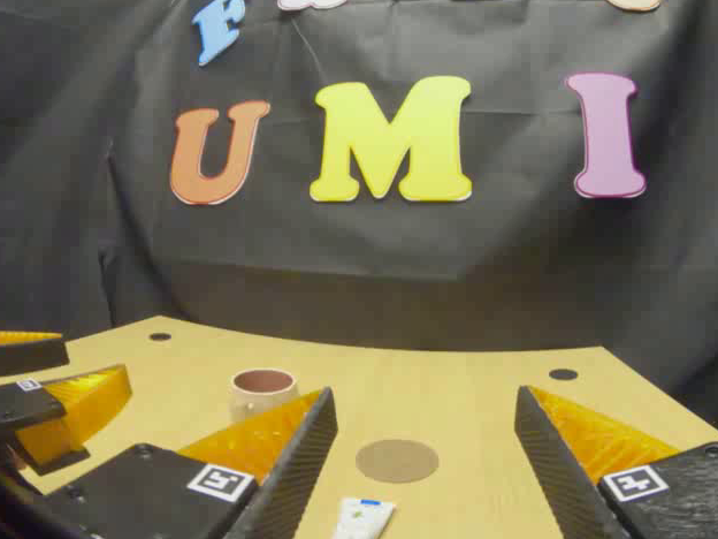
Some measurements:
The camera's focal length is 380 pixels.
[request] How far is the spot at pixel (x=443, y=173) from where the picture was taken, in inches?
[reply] 28.7 inches or so.
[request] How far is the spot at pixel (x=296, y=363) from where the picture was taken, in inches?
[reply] 27.6 inches or so.
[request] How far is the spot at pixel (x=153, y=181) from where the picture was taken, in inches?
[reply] 38.6 inches or so.
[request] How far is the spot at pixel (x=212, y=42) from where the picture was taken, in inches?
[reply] 38.5 inches or so.
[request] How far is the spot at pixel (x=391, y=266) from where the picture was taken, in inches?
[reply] 29.9 inches or so.
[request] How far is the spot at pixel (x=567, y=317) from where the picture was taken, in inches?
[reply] 26.1 inches or so.
